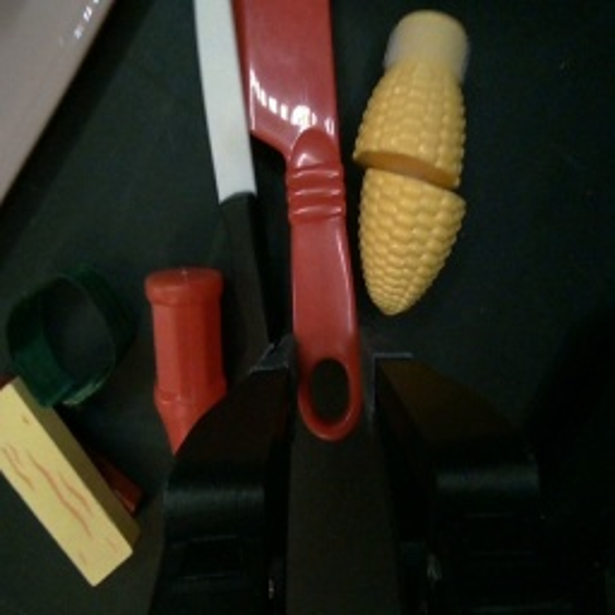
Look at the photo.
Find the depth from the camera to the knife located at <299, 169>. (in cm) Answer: The camera is 14.1 cm from the knife located at <299, 169>.
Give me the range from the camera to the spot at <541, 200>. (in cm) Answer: Approximately 16.3 cm.
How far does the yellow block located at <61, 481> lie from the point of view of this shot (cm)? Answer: Roughly 16.3 cm from the viewpoint.
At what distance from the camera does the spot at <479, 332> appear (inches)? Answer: The camera is 6.8 in from the spot at <479, 332>.
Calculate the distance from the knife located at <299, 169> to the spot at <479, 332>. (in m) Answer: About 0.099 m.
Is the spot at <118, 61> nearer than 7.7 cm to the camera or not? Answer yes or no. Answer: no
